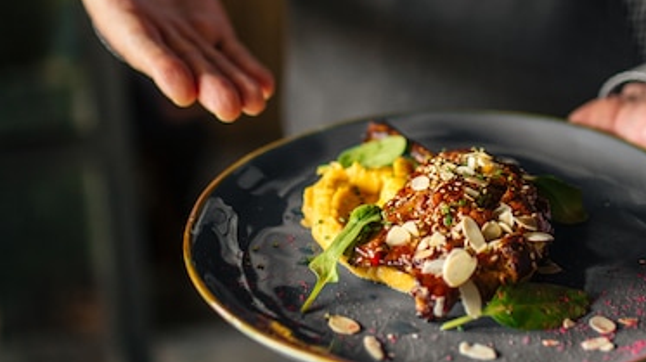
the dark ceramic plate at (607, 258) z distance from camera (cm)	79.7
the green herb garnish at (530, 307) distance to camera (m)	0.760
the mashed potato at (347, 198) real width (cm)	6.4
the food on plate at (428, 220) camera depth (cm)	80.9
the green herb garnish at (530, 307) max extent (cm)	7.1
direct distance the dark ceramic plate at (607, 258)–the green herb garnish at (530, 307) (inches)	2.3
